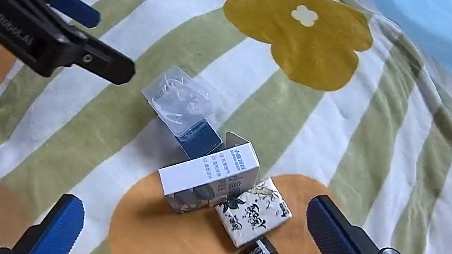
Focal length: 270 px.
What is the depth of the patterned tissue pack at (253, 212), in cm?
25.8
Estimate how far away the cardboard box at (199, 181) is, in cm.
23.2
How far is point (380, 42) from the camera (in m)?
0.389
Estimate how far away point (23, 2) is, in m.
0.102
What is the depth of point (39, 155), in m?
0.273
